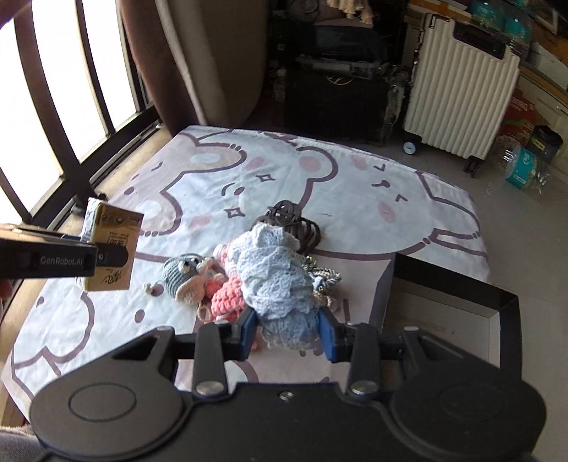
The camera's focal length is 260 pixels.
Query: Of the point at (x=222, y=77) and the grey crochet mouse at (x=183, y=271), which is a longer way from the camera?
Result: point at (x=222, y=77)
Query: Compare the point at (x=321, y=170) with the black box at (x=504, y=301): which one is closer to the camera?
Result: black box at (x=504, y=301)
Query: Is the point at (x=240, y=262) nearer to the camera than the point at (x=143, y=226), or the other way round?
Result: point at (x=240, y=262)
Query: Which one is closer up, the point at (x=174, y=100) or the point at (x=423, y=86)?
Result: point at (x=174, y=100)
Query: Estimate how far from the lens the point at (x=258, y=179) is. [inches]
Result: 18.3
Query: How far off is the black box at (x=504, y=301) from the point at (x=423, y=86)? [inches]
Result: 28.8
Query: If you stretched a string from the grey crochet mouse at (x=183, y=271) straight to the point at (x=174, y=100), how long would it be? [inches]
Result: 18.6
